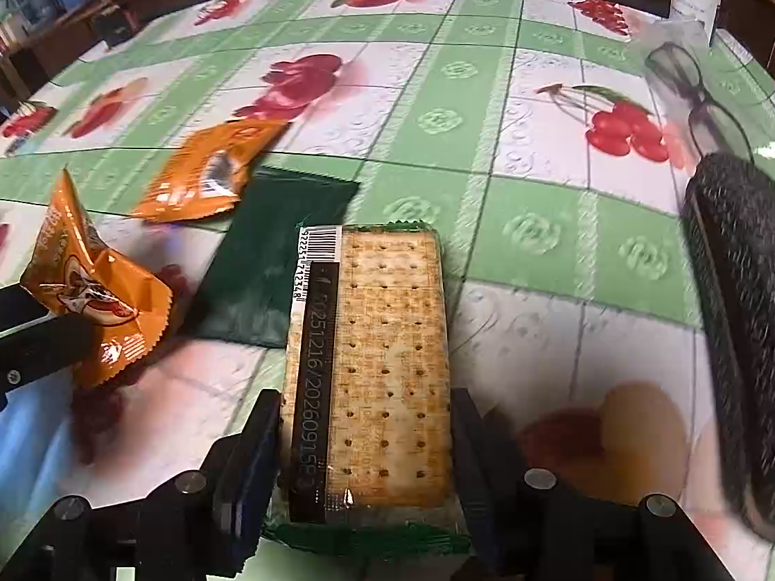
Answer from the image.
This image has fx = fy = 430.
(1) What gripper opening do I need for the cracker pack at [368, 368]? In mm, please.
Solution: about 45 mm
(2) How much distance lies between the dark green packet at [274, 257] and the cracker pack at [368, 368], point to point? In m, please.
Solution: about 0.075 m
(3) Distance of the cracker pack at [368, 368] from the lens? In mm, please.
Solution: about 114 mm
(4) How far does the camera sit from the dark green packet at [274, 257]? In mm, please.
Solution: about 169 mm
